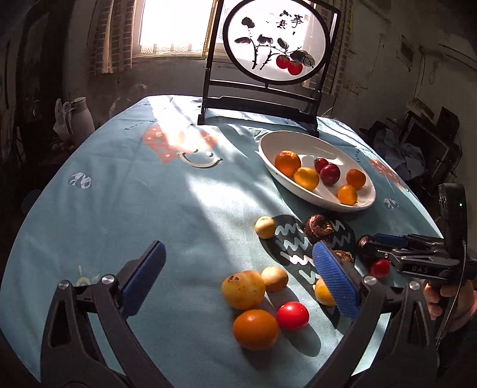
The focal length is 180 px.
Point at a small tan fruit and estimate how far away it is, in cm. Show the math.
Position in the image: (265, 224)
Edges: (255, 227), (275, 227)
Span in pixels = 275 - 255 = 20 px
True span ≈ 2.4 cm
Depth = focal length · true span / span in pixels = 180 · 2.4 / 20 = 21.6 cm
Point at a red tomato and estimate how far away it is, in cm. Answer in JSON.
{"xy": [292, 315], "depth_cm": 12.8}
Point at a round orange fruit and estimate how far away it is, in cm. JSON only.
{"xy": [255, 328], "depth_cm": 11.0}
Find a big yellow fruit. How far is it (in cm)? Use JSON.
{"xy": [244, 289], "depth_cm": 13.6}
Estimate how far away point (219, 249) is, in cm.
19.6
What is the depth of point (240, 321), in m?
0.117
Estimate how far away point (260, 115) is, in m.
0.582
